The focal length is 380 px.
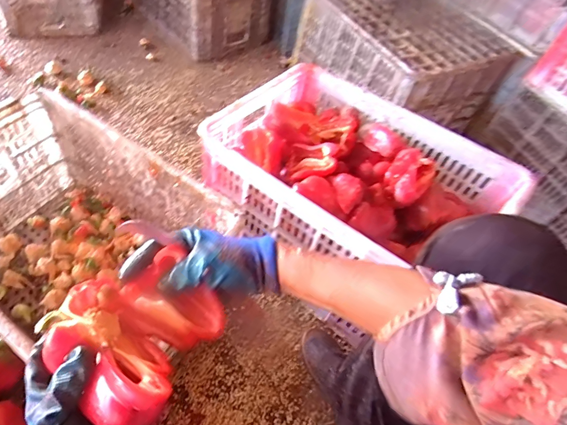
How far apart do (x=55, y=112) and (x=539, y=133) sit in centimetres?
108.0

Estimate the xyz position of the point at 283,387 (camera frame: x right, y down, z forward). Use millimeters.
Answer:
(-4, 327, 715)

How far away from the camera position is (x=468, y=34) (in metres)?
1.088

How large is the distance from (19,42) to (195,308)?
54.34 inches

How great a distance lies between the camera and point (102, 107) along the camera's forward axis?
109.9cm

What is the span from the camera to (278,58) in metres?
1.468

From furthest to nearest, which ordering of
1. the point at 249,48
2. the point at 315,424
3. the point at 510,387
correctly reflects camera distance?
the point at 249,48 > the point at 315,424 > the point at 510,387

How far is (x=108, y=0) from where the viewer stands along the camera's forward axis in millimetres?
1300

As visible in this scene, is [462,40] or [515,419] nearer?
[515,419]

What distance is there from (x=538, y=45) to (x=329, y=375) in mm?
964

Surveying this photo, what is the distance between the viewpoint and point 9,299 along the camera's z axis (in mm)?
689

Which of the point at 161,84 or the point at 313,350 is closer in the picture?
the point at 313,350

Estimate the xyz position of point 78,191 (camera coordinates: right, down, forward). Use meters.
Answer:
(-0.489, -0.050, 0.843)

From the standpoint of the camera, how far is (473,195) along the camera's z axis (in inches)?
32.76

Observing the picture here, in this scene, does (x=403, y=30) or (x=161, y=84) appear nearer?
(x=403, y=30)

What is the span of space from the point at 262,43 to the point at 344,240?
3.763 ft

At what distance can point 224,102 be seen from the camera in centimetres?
121.6

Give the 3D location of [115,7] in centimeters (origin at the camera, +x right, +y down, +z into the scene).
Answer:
(-60.8, -74.3, 131.6)

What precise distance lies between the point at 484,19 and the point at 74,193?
1159 millimetres

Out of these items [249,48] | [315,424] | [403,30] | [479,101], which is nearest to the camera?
[315,424]

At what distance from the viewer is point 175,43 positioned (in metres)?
1.311

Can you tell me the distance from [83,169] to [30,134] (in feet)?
0.448

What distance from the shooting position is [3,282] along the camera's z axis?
27.54 inches
